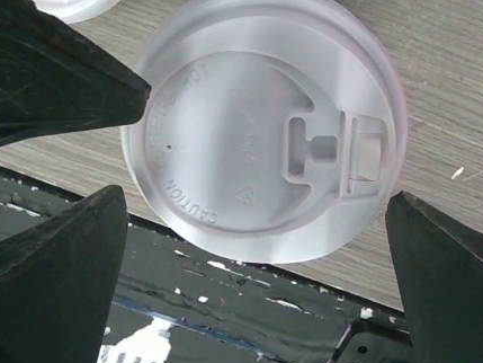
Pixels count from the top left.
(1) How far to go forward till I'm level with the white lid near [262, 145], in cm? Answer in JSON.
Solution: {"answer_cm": 0.7}
